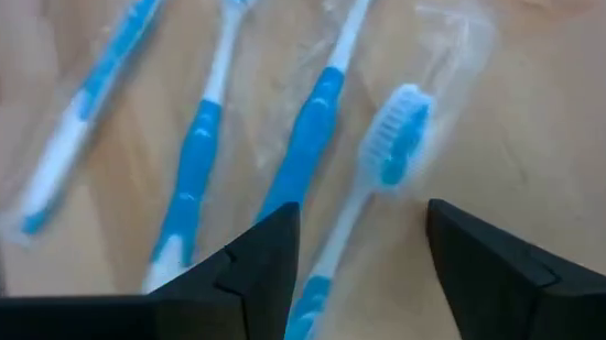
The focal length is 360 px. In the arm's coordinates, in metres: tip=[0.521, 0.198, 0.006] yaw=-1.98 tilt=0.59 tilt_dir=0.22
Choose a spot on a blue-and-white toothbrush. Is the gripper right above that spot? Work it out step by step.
Blue-and-white toothbrush: at (67, 140)
Going straight down, the gripper lands at: (372, 219)
Error right in the picture ≈ -0.126 m
Error up in the picture ≈ 0.029 m
Picture right, in the arm's axes = (cos(yaw), sin(yaw)) = (cos(-1.98), sin(-1.98)) = (-0.398, -0.917)
Picture up, in the arm's axes = (-sin(yaw), cos(yaw)) = (0.917, -0.398)
Move = error right * picture right + error up * picture up = -0.126 * (-0.398, -0.917) + 0.029 * (0.917, -0.398) = (0.077, 0.104) m
Target = tip + move = (0.521, 0.198) + (0.077, 0.104) = (0.598, 0.302) m
Distance to move = sqrt(0.077^2 + 0.104^2) = 0.129 m
Lined up (within 0.02 m)? 0.129 >= 0.02, so no
